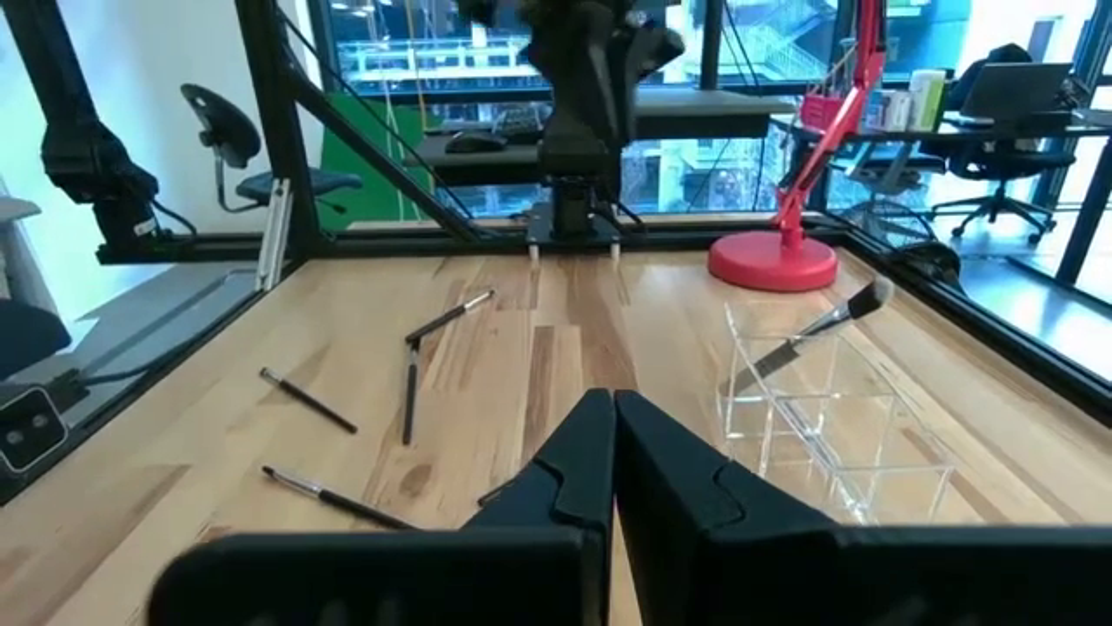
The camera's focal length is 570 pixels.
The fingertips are eighteen centimetres off the table.
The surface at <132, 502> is zero centimetres above the table.
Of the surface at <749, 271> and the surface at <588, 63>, the surface at <749, 271> is lower.
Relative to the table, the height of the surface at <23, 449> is two centimetres.
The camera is twenty-five centimetres above the table.
